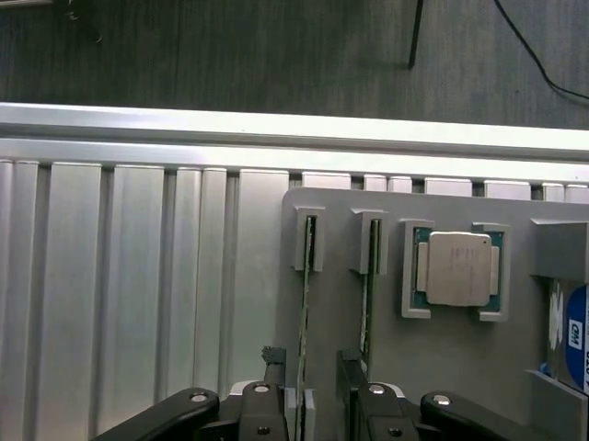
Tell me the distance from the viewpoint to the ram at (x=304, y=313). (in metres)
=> about 0.200m
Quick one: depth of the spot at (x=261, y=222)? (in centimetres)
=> about 22.8cm
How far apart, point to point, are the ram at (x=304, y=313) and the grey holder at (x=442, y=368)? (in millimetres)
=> about 97mm
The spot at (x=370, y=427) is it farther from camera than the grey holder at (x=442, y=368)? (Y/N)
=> N
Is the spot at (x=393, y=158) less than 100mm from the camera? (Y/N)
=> N
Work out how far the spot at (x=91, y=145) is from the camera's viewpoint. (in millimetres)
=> about 226mm
